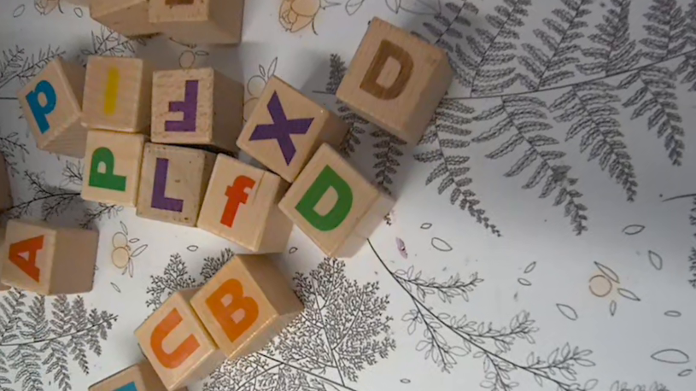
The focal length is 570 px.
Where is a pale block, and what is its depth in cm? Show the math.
Location: (334, 206)
Edges: (309, 235), (360, 174)
Size in the image = sqrt((360 - 309)**2 + (235 - 174)**2) = 80 px
Physical size ~ 2.9 cm
Depth = focal length * physical size / size in the image = 570 * 2.9 / 80 = 20.7 cm
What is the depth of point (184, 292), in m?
0.243
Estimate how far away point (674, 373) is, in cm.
20.2
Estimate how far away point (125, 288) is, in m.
0.284
